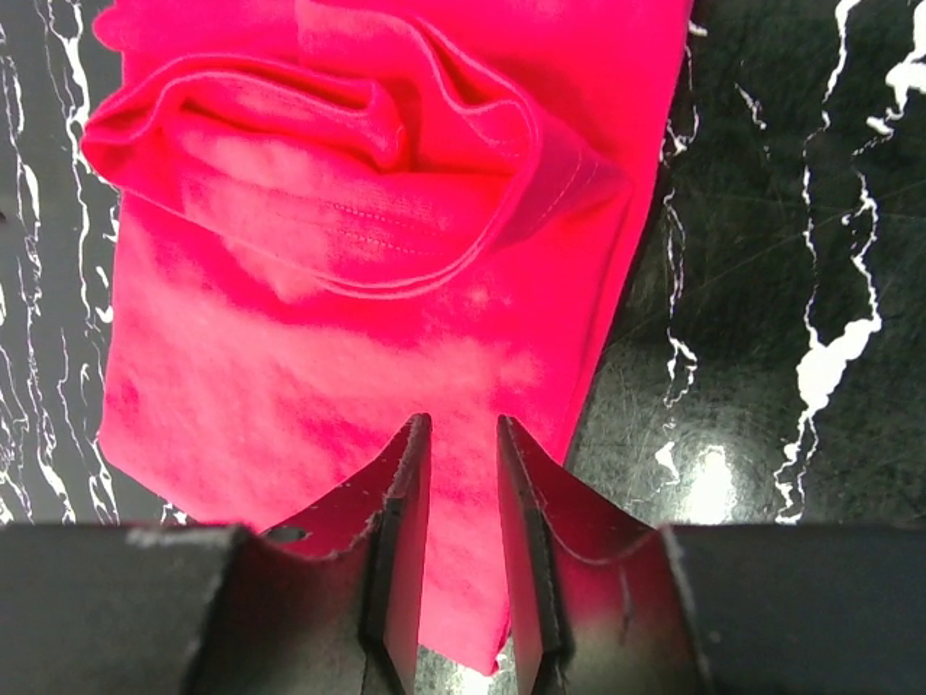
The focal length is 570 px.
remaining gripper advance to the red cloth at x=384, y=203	2 inches
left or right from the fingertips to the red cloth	left
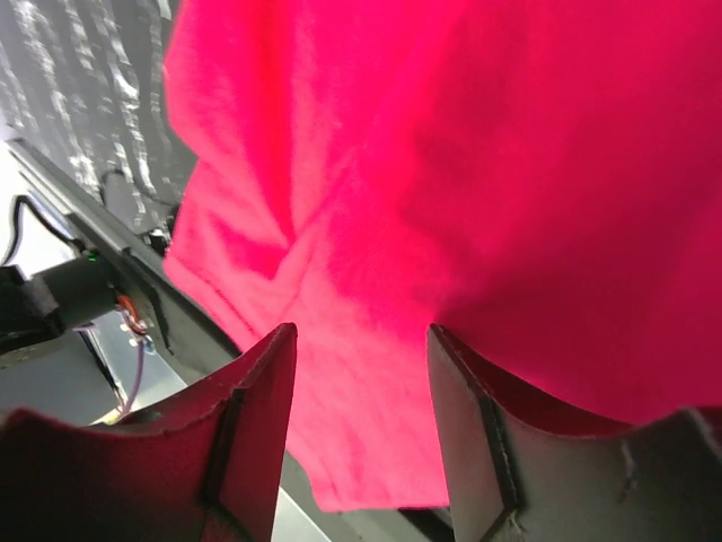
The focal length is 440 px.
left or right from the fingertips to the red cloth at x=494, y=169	right
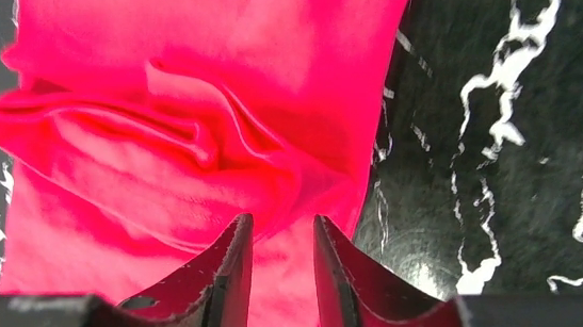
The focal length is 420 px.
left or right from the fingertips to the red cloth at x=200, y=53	left
